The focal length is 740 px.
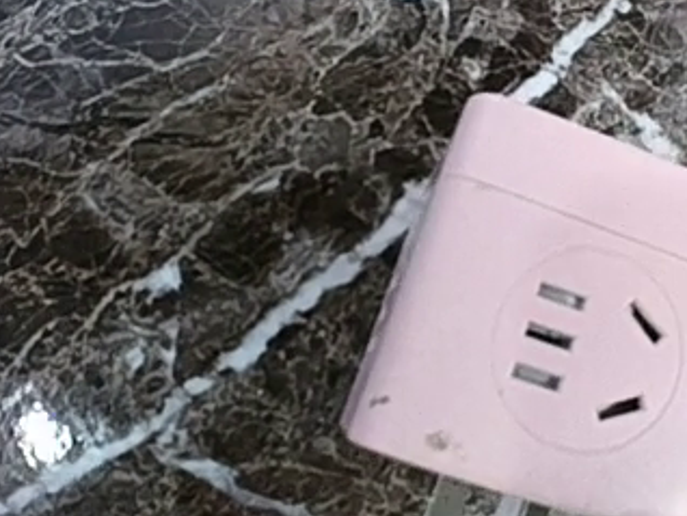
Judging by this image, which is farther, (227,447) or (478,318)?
(227,447)

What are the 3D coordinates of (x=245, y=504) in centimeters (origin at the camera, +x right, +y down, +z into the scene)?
(-2.2, 5.5, 15.8)

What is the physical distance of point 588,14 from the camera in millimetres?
182

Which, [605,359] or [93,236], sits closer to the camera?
[605,359]

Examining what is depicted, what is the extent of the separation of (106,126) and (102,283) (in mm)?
39

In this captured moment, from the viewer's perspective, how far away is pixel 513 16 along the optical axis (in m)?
0.18

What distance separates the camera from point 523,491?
0.10 m

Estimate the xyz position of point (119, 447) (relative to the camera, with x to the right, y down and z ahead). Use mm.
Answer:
(-50, 43, 159)

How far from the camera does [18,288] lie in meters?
0.17

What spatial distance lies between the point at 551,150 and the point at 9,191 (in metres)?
0.13

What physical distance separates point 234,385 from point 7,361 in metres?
0.06

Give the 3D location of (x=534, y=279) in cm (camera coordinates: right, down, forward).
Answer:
(2.8, 0.3, 10.8)

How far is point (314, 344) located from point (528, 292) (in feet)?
0.22

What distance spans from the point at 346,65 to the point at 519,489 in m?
0.11

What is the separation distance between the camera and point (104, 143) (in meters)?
0.17

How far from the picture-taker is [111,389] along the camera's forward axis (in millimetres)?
161

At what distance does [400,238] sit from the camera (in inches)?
6.67

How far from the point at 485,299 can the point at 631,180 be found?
0.102ft

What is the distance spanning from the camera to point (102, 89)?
17.5 centimetres

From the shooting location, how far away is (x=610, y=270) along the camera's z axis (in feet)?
0.36
